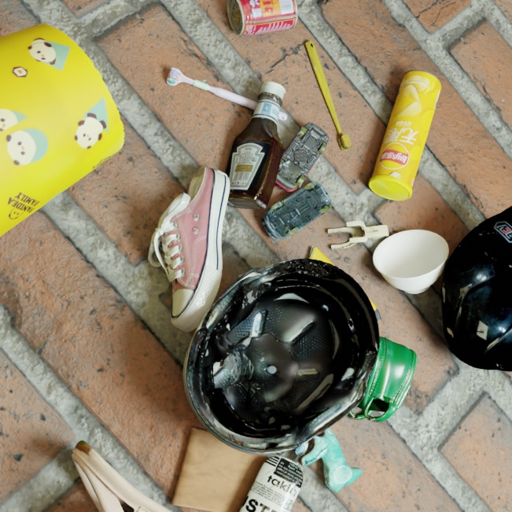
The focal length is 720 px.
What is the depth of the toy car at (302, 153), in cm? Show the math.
Edges: (319, 127), (281, 188)
Real size across the line of sight: about 11.1 cm
Apparent size = sqrt((319 - 281)^2 + (188 - 127)^2) = 72 px
Depth = focal length * real size / apparent size = 720 * 11.1 / 72 = 111.0 cm
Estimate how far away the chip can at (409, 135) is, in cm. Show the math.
Edges: (427, 72), (387, 198)
Real size across the line of sight: about 21.8 cm
Apparent size = sqrt((427 - 387)^2 + (198 - 72)^2) = 132 px
Depth = focal length * real size / apparent size = 720 * 21.8 / 132 = 118.9 cm
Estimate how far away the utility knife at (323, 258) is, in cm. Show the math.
Edges: (308, 251), (380, 314)
Real size across the line of sight: about 14.7 cm
Apparent size = sqrt((380 - 308)^2 + (314 - 251)^2) = 96 px
Depth = focal length * real size / apparent size = 720 * 14.7 / 96 = 110.2 cm
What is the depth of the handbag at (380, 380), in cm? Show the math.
Edges: (402, 344), (371, 420)
Real size across the line of sight: about 11.8 cm
Apparent size = sqrt((402 - 371)^2 + (420 - 344)^2) = 82 px
Depth = focal length * real size / apparent size = 720 * 11.8 / 82 = 103.6 cm
